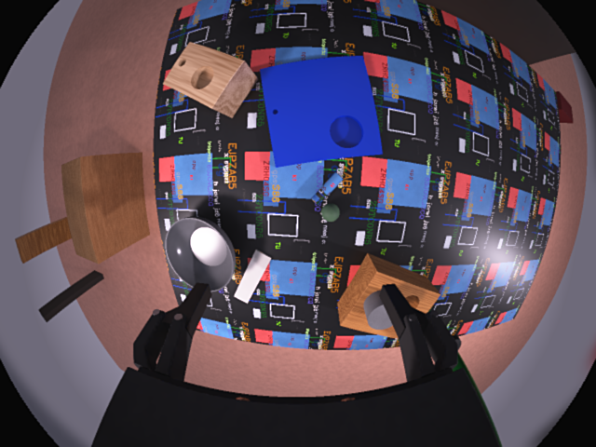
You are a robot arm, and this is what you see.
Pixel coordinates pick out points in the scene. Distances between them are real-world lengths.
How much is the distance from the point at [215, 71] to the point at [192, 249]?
Approx. 28.6 cm.

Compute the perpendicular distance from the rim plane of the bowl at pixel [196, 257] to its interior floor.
Approx. 4.1 cm.

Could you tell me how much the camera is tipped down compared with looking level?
Approx. 72°.

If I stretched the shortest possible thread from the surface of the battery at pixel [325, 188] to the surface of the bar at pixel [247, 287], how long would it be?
Approx. 11.4 cm.

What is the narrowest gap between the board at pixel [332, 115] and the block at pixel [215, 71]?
Approx. 0.7 cm.

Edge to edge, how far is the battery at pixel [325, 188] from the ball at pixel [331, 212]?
Approx. 0.6 cm.

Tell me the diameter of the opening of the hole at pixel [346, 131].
Approx. 4.6 cm.

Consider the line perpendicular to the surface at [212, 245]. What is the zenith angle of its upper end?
Approx. 0°.

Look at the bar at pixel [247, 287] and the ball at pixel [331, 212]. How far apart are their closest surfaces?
Approx. 10.7 cm.

